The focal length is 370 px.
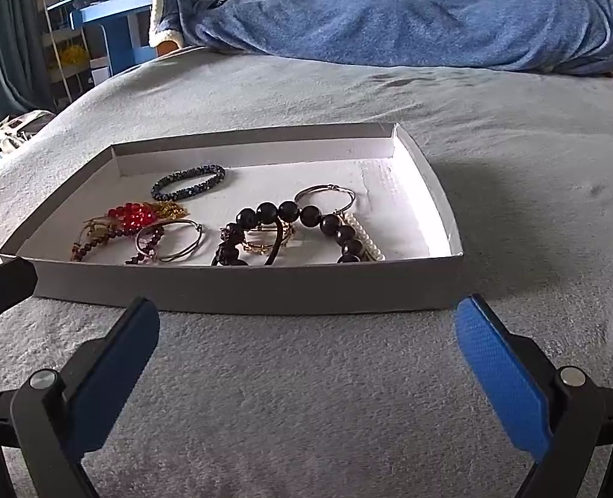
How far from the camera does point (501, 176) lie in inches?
12.01

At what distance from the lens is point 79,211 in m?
0.286

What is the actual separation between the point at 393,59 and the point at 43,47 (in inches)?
77.15

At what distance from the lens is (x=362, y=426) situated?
14.3 cm

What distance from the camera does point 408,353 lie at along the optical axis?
17.2 cm

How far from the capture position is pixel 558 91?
0.558 meters

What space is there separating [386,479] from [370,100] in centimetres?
49.3

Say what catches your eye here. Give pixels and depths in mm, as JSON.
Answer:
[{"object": "shallow grey tray", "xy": [248, 286], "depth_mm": 183}]

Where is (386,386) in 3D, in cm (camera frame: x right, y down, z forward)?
(3.6, 6.3, 15.8)

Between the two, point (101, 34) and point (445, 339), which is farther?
point (101, 34)

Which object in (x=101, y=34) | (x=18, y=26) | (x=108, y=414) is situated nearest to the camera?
(x=108, y=414)

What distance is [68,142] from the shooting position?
453 mm

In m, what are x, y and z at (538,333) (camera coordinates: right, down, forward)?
(0.123, 0.049, 0.167)

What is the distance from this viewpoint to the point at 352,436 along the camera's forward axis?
14.0 centimetres

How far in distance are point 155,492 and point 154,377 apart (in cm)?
6.1

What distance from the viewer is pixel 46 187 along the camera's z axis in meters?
0.348

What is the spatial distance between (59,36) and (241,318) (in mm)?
2288

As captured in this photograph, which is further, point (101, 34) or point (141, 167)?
point (101, 34)
